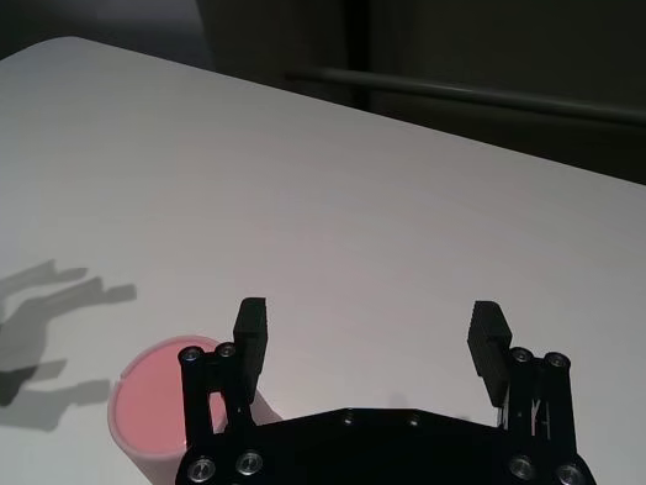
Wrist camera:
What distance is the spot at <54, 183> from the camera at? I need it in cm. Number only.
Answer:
44.6
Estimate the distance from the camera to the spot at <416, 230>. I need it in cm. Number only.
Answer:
35.0
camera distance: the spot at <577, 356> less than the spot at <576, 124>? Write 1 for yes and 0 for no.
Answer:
1
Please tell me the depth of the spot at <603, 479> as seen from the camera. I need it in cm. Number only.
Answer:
22.1
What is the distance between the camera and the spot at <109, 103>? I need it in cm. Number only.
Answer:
53.7
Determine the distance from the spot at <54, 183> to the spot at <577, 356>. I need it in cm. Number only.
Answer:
44.2
